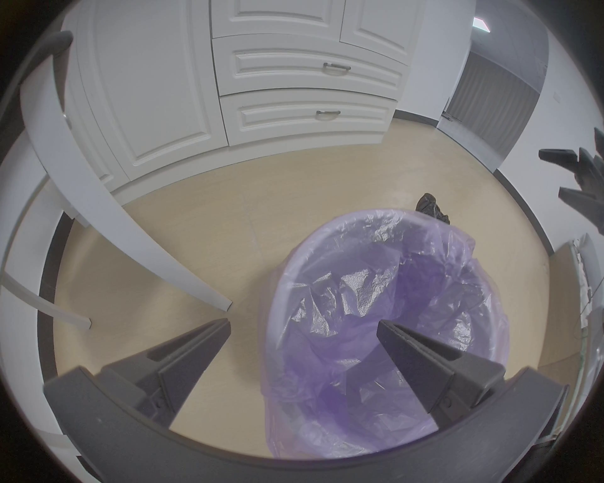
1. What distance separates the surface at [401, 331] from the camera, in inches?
The surface at [401, 331] has a depth from the camera of 2.8 in.
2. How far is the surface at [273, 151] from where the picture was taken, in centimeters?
The estimated depth of the surface at [273, 151] from the camera is 62.2 cm.
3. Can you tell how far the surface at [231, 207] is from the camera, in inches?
In this image, the depth of the surface at [231, 207] is roughly 18.3 in.
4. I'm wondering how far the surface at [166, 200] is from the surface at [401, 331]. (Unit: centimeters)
Measured in 3D, the distance from the surface at [401, 331] to the surface at [166, 200] is 70.1 cm.
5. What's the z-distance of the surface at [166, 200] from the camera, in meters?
The depth of the surface at [166, 200] is 0.472 m.
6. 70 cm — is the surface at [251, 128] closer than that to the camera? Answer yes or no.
Yes
